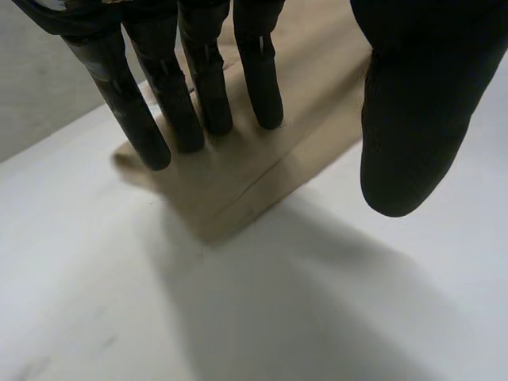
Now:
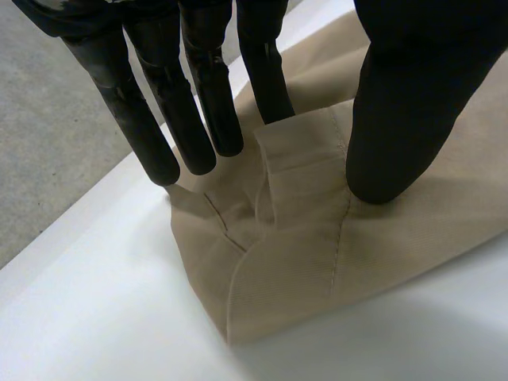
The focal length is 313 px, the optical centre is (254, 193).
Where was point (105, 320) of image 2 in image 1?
[108, 170]
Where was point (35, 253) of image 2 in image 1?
[65, 134]
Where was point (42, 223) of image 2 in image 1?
[71, 116]
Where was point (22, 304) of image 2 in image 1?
[55, 160]
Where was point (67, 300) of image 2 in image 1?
[85, 160]
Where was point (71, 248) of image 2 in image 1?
[91, 134]
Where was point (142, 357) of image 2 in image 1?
[125, 187]
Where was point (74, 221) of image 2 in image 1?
[95, 119]
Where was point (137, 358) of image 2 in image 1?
[122, 187]
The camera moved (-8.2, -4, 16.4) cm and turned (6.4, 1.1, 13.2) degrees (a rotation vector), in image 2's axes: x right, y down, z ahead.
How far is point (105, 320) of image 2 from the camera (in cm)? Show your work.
In image 1: (108, 170)
Lens distortion: small
With the camera's turn undone = (108, 170) rotated by (-6.4, -1.1, -13.2) degrees = (103, 240)
Parallax in y = 240 - 320 = -80 px
Pixels from centre = 240 - 193 = 47 px
Depth = (focal length * move down - pixels from centre * move ahead) / parallax = (313 * (-4) - 47 * 16.4) / (-80) = (-1252 - 770.8) / (-80) = -2022.8 / (-80) = 25.3 cm
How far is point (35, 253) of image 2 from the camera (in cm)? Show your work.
In image 1: (65, 134)
Lens distortion: small
With the camera's turn undone = (65, 134) rotated by (-6.4, -1.1, -13.2) degrees = (54, 214)
Parallax in y = 214 - 253 = -39 px
Pixels from centre = 214 - 193 = 21 px
Depth = (focal length * move down - pixels from centre * move ahead) / parallax = (313 * (-4) - 21 * 16.4) / (-39) = (-1252 - 344.4) / (-39) = -1596.4 / (-39) = 40.9 cm
